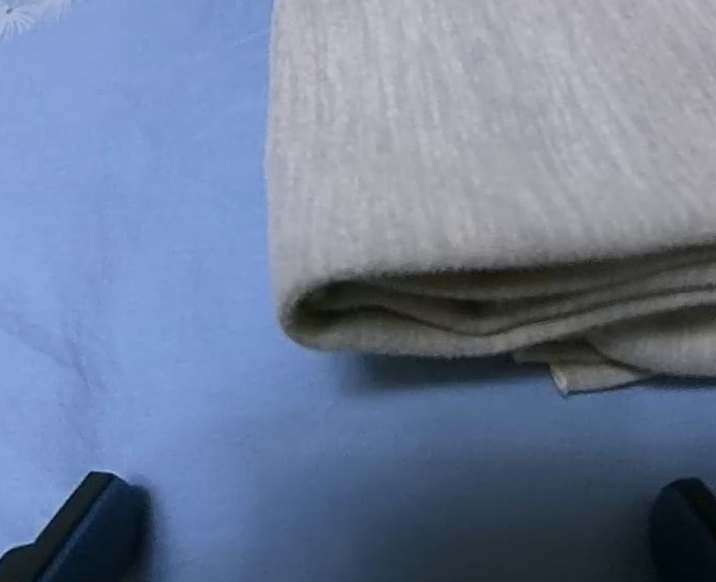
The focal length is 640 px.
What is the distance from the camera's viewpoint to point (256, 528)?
0.106m

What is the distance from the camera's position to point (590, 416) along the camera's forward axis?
11.1cm

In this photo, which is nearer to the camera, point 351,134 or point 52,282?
point 351,134

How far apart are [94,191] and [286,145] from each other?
66 millimetres

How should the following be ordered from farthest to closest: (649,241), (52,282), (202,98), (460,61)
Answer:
(202,98) → (52,282) → (460,61) → (649,241)

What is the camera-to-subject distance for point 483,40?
0.350 ft

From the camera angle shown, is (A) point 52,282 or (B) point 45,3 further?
(B) point 45,3

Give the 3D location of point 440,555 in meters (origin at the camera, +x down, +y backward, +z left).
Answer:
(0.045, -0.102, -0.014)

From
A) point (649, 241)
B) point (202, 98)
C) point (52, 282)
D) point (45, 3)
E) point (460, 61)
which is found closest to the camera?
point (649, 241)

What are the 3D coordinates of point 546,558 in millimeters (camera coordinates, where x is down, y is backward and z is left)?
(47, -100, -32)

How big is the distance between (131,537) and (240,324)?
4.6 centimetres

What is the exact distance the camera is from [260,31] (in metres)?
0.166

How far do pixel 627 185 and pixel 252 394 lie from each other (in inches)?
2.94

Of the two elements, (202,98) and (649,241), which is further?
(202,98)

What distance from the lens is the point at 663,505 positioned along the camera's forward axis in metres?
0.095

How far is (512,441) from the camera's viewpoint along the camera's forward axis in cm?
11.0

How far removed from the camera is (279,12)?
12.1 centimetres

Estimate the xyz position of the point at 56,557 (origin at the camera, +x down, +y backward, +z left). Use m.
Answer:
(0.039, -0.080, 0.045)

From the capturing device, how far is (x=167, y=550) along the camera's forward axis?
0.342 ft

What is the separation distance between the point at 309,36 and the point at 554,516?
9.9 centimetres

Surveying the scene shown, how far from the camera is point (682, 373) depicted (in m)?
0.105

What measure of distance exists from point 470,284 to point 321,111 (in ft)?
0.127

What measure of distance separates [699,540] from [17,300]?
14.2 cm
